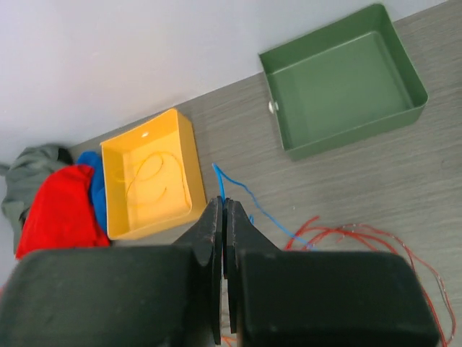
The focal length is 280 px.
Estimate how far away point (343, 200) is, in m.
0.422
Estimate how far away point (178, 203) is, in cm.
53.4
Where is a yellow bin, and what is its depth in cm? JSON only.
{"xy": [153, 180], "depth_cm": 57.2}
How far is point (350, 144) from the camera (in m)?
0.438
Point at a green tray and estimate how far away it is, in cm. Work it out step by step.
Position in the image: (345, 84)
Opposite edges: (315, 30), (363, 138)
Apparent size = sqrt((363 - 315)^2 + (138 - 30)^2) = 118 px
True size ≈ 19.0 cm
Distance = focal length * true size / apparent size = 280 * 19.0 / 118 = 45.1 cm
